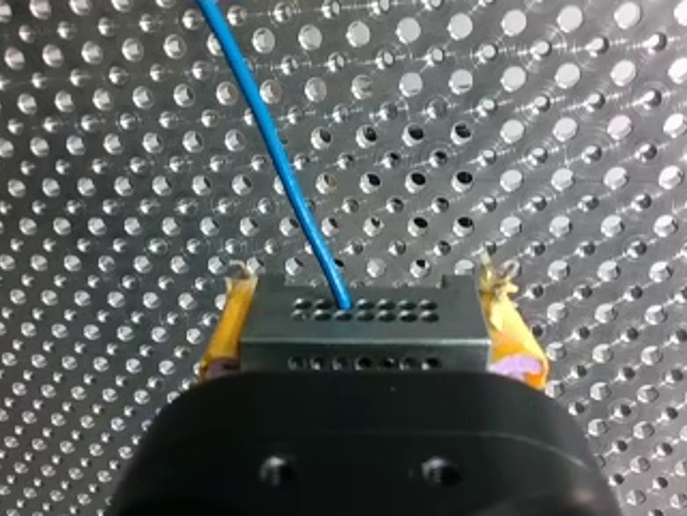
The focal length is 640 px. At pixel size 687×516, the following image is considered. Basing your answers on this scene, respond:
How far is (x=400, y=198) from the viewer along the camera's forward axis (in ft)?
0.909

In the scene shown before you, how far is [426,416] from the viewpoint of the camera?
82 mm

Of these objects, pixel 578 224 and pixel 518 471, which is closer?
pixel 518 471

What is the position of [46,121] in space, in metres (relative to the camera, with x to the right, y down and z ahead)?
(-0.133, -0.061, 0.299)

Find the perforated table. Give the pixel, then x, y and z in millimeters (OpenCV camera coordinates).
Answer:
[662,130], at (121, -48, 243)

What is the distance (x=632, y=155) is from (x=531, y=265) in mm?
59

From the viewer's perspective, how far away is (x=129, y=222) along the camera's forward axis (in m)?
0.311

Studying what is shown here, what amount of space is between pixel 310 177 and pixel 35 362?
195 millimetres

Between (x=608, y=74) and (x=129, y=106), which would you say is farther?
(x=129, y=106)

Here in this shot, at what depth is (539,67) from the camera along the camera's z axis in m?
0.245

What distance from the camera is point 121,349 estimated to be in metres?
0.339

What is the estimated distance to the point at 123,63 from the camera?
0.279 meters

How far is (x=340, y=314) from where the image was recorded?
0.373ft

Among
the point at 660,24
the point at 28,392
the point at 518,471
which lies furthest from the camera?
the point at 28,392

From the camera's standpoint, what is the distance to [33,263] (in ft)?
1.091

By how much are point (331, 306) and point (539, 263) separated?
0.180m

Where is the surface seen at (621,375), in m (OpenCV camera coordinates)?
(0.125, 0.052, 0.285)

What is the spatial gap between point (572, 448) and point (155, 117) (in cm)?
24.9
